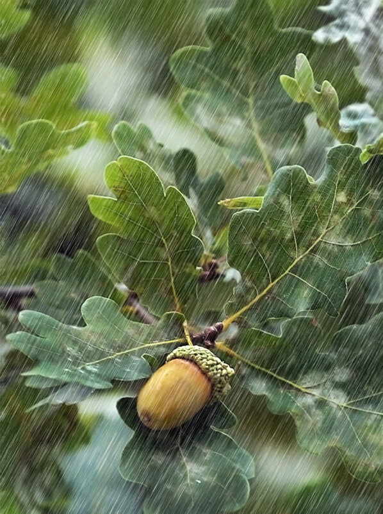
the acorn cap at x=207, y=367 size along longest axis (m):
0.02
the acorn at x=183, y=388 size along longest axis (m):
0.03
